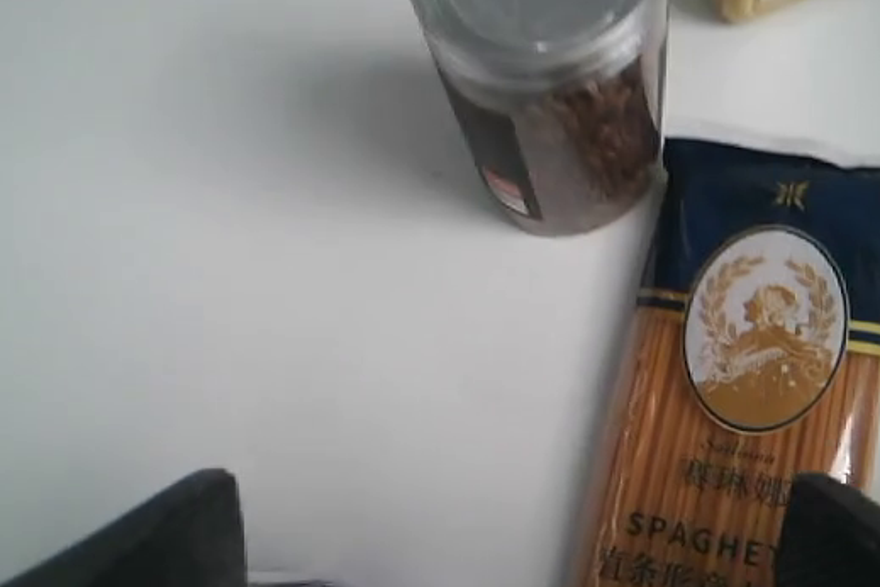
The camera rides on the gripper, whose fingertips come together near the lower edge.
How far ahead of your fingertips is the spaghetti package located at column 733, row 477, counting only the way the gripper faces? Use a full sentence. To be level with the spaghetti package located at column 733, row 477, the gripper must still advance 132 millimeters.
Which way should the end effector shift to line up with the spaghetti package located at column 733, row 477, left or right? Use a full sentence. Relative to the gripper, the spaghetti package located at column 733, row 477 is on the right.
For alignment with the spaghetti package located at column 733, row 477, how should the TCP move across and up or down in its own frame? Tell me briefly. Go 74 millimeters to the right and 60 millimeters down.
